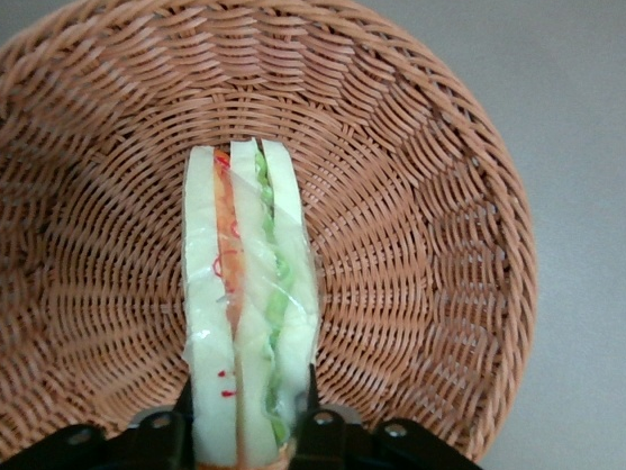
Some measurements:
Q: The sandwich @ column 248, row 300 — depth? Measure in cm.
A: The camera is 14.7 cm from the sandwich @ column 248, row 300.
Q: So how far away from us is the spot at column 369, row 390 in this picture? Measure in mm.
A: About 253 mm.
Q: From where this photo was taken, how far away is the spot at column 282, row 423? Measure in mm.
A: The camera is 138 mm from the spot at column 282, row 423.
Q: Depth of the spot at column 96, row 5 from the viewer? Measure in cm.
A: It's roughly 18.1 cm from the lens.
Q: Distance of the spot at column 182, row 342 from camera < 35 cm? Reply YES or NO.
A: YES
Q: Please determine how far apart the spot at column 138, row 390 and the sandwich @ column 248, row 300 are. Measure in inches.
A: My estimate is 5.5 in.
